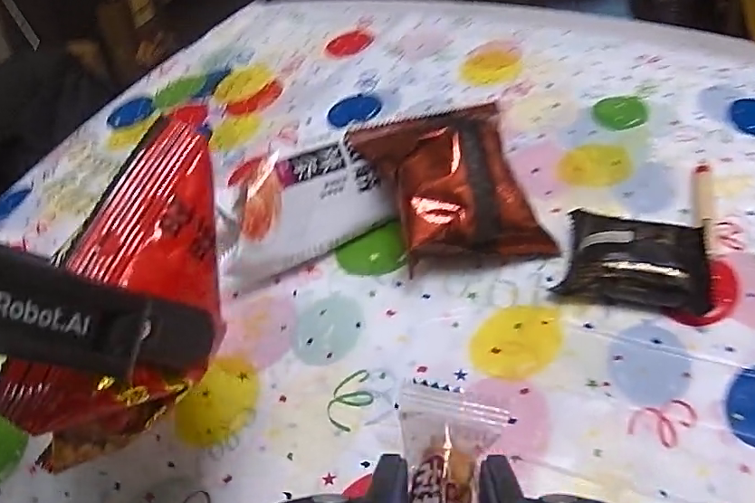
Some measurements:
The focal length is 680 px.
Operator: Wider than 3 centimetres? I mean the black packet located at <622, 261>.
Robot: Yes
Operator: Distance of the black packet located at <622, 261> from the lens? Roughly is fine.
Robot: 30 centimetres
